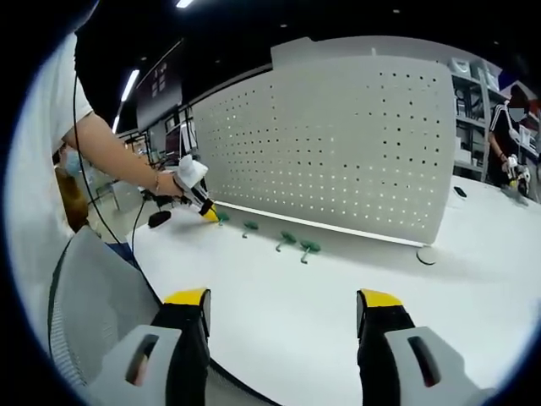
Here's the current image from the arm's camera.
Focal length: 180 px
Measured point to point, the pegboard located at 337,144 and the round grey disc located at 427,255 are 29.6 centimeters apart.
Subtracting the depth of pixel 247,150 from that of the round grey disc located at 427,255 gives -18.6 centimeters.
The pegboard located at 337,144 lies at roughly 31.9 centimeters from the camera.
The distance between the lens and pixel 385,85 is 21.6 centimeters.
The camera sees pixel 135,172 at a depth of 31.0 centimeters.
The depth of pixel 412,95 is 19.5 centimeters.
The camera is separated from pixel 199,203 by 45.2 centimeters.
